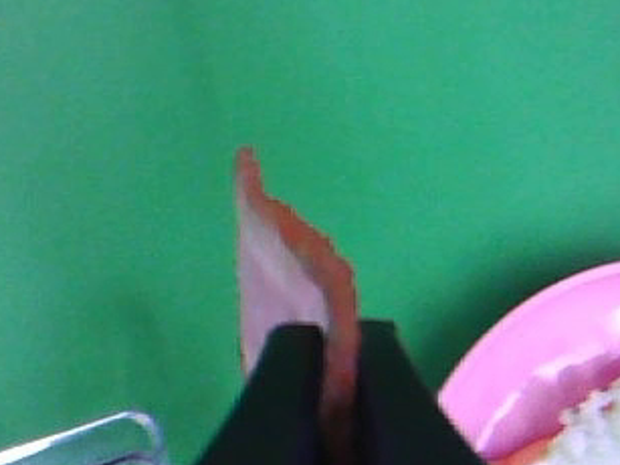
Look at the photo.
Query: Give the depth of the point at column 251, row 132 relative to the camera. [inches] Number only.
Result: 14.1
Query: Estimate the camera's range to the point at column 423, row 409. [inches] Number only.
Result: 3.8
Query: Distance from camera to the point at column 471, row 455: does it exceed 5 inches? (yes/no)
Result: No.
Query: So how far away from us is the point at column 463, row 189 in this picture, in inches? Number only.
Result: 14.6
